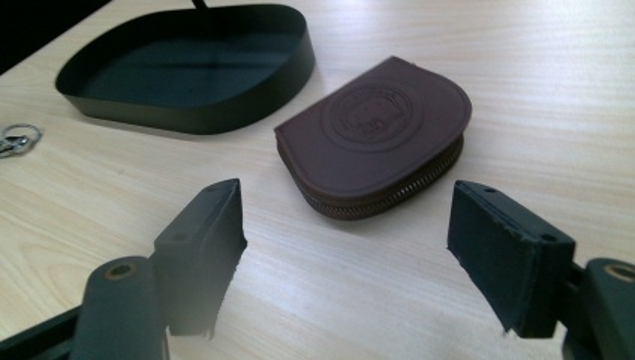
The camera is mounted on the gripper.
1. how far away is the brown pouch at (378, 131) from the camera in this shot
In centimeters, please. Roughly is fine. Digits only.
18
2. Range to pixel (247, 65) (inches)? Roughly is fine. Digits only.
12
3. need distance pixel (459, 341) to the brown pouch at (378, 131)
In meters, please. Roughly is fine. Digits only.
0.11
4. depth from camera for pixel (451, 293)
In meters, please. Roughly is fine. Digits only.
0.15
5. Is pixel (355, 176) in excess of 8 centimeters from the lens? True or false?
true
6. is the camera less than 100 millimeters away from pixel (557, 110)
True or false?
false
